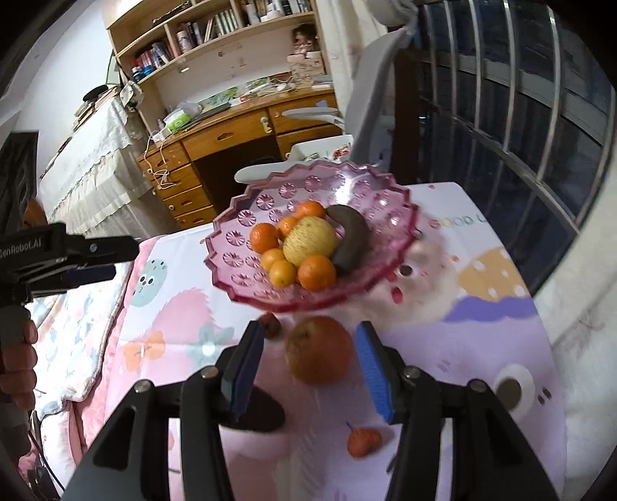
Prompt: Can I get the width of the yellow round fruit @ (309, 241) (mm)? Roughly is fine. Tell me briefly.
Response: 64 mm wide.

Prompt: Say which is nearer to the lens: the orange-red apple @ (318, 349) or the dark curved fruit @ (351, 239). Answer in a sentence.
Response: It looks like the orange-red apple is nearer.

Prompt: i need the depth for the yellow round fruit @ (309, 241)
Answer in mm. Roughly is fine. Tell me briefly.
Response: 263 mm, roughly.

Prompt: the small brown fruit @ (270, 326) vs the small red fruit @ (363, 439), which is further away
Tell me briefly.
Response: the small brown fruit

